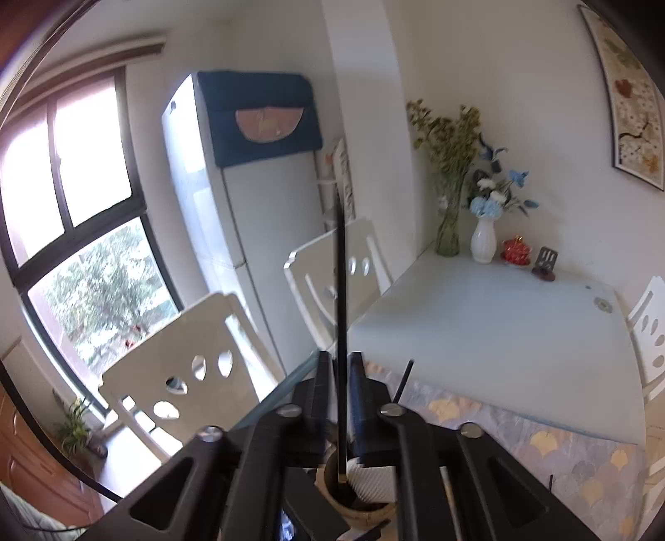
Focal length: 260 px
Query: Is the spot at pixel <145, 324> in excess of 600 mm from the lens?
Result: Yes
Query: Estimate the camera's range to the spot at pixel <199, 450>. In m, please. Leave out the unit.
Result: 0.060
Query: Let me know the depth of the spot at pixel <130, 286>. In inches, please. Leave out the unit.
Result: 49.8
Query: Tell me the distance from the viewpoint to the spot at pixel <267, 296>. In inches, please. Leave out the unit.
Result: 44.5
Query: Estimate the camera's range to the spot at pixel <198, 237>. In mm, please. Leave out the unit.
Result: 1120
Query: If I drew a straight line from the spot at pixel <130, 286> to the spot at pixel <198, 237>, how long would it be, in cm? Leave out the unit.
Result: 69.2
